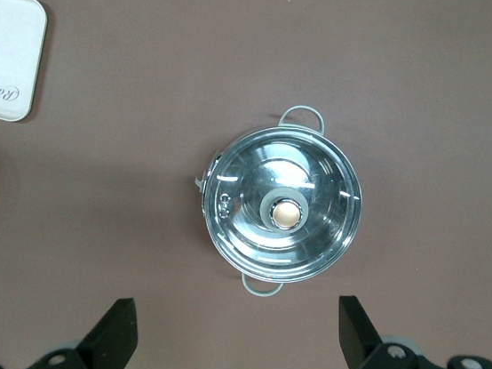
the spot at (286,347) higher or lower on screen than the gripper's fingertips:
lower
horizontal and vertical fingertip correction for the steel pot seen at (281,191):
right by 0.04 m, then up by 0.00 m
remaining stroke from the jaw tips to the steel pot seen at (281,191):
0.33 m
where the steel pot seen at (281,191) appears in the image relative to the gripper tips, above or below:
above
